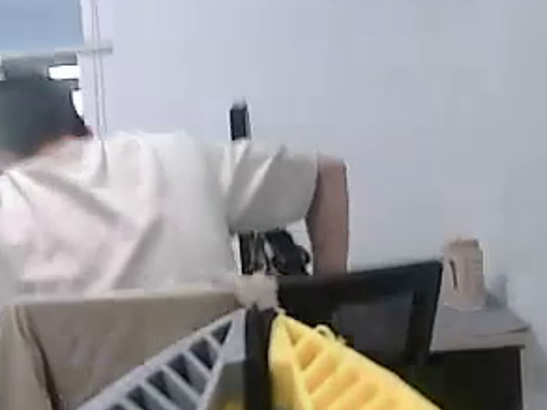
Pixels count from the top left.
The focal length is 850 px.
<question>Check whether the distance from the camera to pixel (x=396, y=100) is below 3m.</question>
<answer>yes</answer>
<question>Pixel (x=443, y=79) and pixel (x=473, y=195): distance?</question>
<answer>about 0.33m</answer>
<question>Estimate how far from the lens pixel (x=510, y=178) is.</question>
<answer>about 2.17m</answer>
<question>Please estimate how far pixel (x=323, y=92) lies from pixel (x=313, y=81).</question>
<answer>about 0.04m</answer>
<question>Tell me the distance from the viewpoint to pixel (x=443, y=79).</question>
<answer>about 2.30m</answer>
